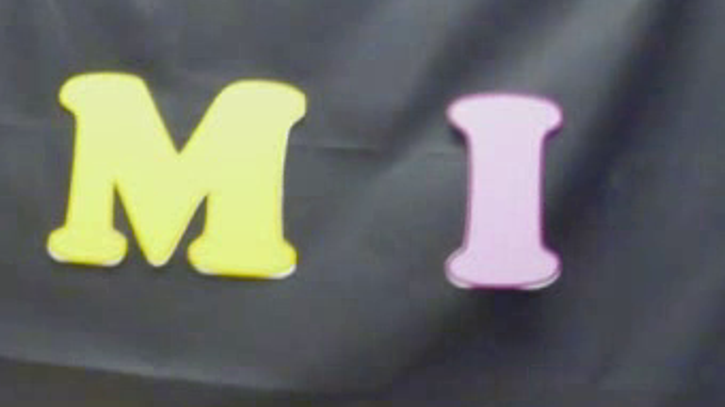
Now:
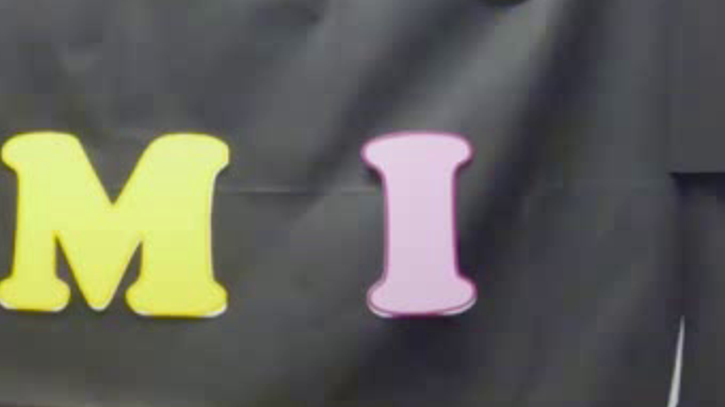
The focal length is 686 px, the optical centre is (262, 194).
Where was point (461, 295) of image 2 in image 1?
[544, 268]
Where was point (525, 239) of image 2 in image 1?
[612, 214]
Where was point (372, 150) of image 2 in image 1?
[457, 110]
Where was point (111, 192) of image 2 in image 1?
[177, 140]
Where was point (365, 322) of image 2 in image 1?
[442, 292]
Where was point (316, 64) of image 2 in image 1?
[402, 16]
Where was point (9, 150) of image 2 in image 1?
[68, 91]
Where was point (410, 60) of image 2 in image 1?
[501, 18]
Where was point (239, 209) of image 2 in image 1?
[314, 165]
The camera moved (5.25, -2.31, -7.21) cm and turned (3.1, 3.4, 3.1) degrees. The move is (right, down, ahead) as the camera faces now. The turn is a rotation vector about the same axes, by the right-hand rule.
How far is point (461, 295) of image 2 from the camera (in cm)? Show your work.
Same point in image 1: (544, 268)
Lens distortion: too large to triangulate
Depth by eye ≈ 98.2 cm
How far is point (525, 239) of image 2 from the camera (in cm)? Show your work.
Same point in image 1: (612, 214)
Lens distortion: too large to triangulate
Depth by eye ≈ 100.5 cm
